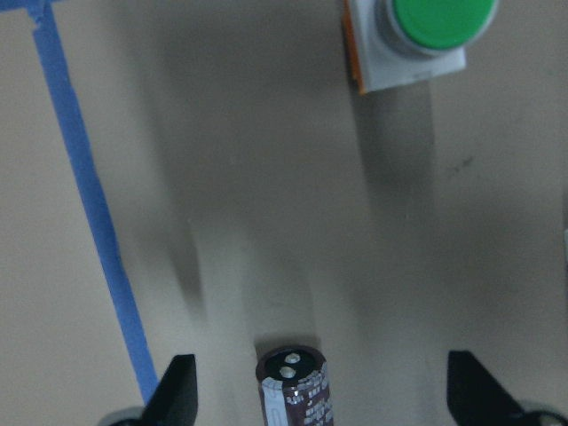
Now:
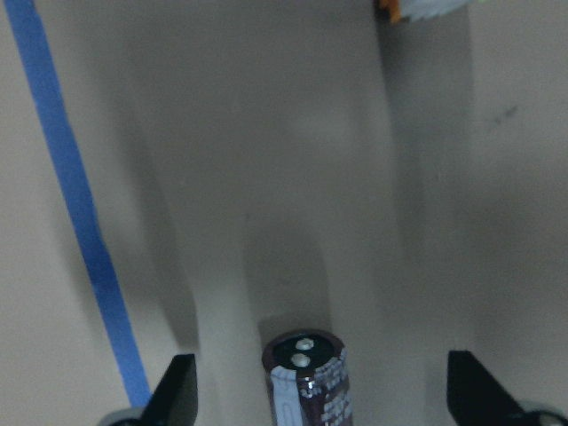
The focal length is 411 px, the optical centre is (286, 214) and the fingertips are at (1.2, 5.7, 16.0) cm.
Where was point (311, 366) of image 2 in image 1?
[296, 377]
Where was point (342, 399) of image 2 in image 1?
[322, 406]
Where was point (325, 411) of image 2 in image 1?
[307, 416]
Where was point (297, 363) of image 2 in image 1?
[284, 374]
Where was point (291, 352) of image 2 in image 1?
[280, 365]
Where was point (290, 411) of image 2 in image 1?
[278, 415]
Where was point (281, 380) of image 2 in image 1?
[270, 389]
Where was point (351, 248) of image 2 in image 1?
[333, 274]
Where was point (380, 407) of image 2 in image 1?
[358, 413]
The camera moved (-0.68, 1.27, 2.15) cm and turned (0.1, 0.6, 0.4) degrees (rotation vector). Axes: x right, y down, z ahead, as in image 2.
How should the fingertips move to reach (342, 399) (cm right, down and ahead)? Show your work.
Same point in image 1: (322, 406)
Lens distortion: small
Corrected for the turn = (322, 406) rotated by (-0.1, -0.6, -0.4) degrees = (319, 406)
Shift in x = 319 - 342 = -23 px
Pixels from centre = 319 - 286 = 33 px
Depth = (focal length * move right - pixels from centre * move ahead) / shift = (411 * (-0.68) - 33 * 2.15) / (-23) = (-279.48 - 70.95) / (-23) = -350.43 / (-23) = 15.2 cm
Right of the camera = (x - centre x) * depth / focal length = (342 - 286) * 15.2 / 411 = 2.1 cm
Down from the camera = (y - centre y) * depth / focal length = (399 - 214) * 15.2 / 411 = 6.8 cm
From the fingertips = (right, down, depth) - fingertips = (2.1, 6.8, 15.2) - (1.2, 5.7, 16.0) = (0.9, 1.1, -0.8) cm
Is that point where the fingertips would close? maybe
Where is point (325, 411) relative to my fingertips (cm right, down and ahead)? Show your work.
Same point in image 1: (307, 416)
Lens distortion: small
Corrected for the turn = (307, 416) rotated by (-0.1, -0.6, -0.4) degrees = (304, 417)
Shift in x = 304 - 325 = -21 px
Pixels from centre = 304 - 286 = 18 px
Depth = (focal length * move right - pixels from centre * move ahead) / shift = (411 * (-0.68) - 18 * 2.15) / (-21) = (-279.48 - 38.7) / (-21) = -318.18 / (-21) = 15.2 cm
Right of the camera = (x - centre x) * depth / focal length = (325 - 286) * 15.2 / 411 = 1.4 cm
Down from the camera = (y - centre y) * depth / focal length = (411 - 214) * 15.2 / 411 = 7.3 cm
From the fingertips = (right, down, depth) - fingertips = (1.4, 7.3, 15.2) - (1.2, 5.7, 16.0) = (0.2, 1.6, -0.8) cm
Is that point where the fingertips would close? maybe
